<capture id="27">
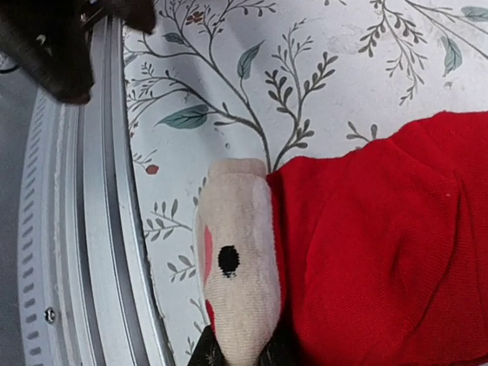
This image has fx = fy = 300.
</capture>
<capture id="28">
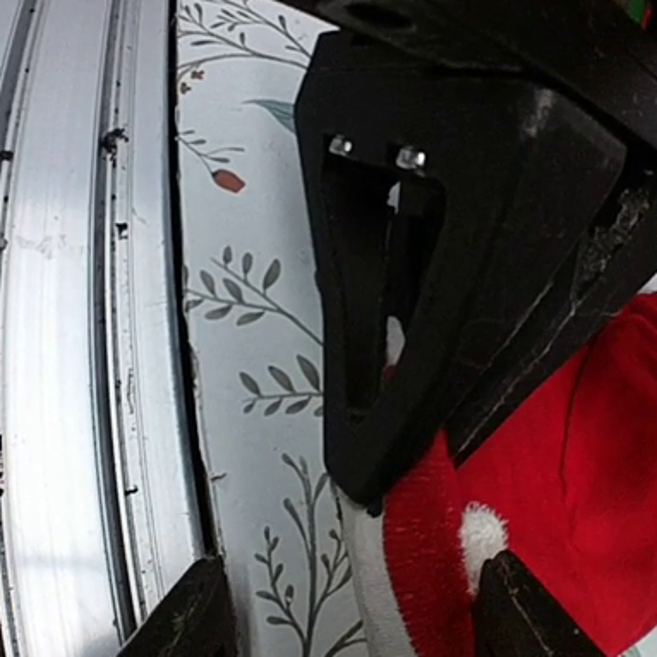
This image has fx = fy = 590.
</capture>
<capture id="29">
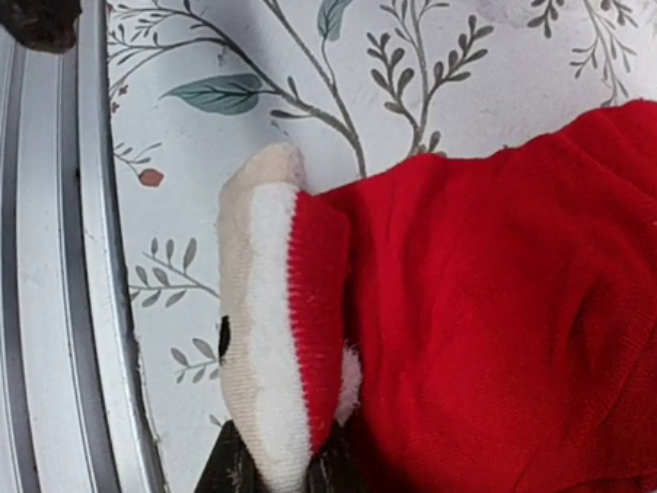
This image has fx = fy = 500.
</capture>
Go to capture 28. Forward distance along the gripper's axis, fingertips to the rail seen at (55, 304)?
0.044 metres.

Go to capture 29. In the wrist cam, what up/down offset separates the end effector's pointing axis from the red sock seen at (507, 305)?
Up by 0.030 metres.

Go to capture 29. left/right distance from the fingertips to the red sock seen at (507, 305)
Right by 0.043 metres.

